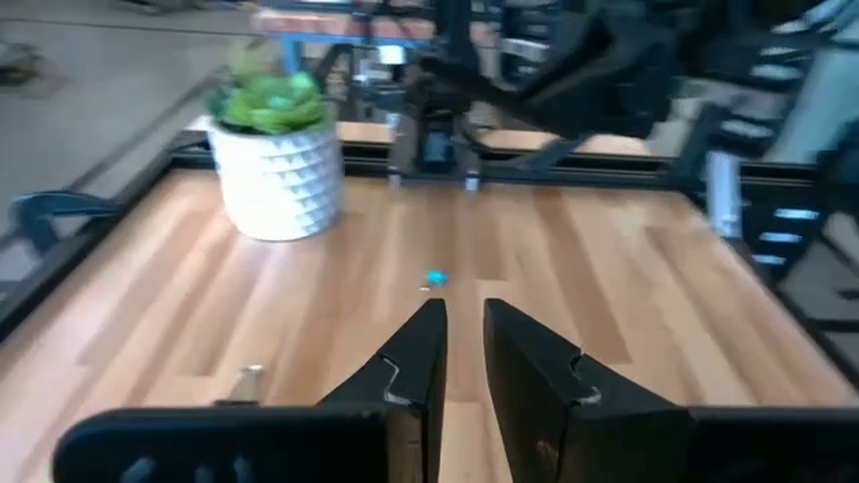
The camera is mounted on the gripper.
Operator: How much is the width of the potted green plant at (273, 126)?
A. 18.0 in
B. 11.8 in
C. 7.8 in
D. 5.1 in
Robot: D. 5.1 in
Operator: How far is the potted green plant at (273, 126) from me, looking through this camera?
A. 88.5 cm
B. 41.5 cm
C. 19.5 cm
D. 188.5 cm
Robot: B. 41.5 cm
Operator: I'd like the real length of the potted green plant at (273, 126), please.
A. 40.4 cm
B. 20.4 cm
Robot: B. 20.4 cm
